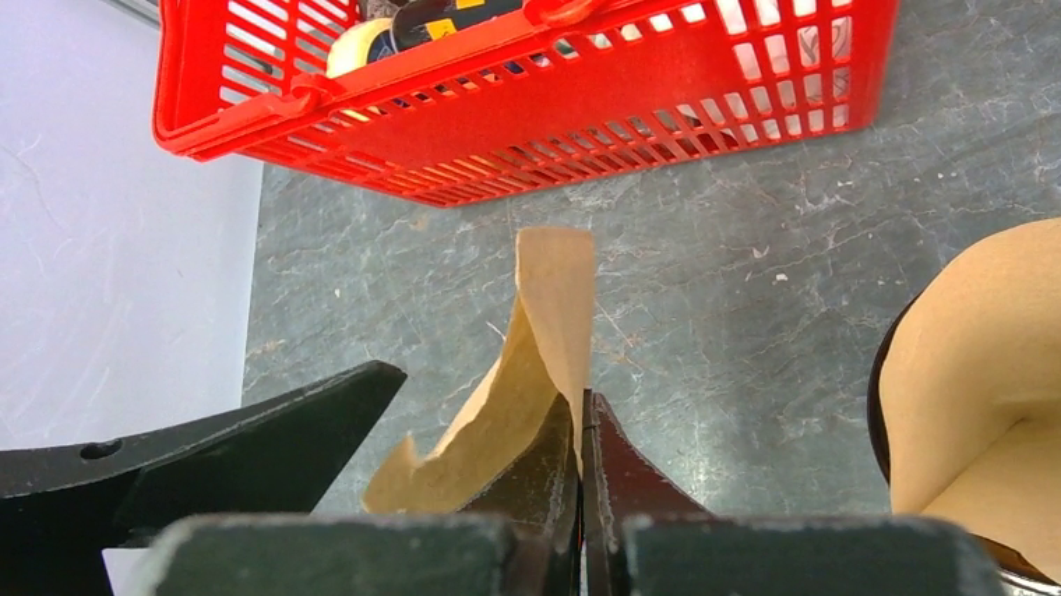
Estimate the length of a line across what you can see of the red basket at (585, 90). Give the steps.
Physical size ≈ 45.0 cm
Opposite edges: (155, 103), (877, 103)
Apparent size = 877 - 155 = 722 px
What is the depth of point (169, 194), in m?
0.69
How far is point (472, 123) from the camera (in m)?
0.37
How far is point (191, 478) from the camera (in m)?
0.17
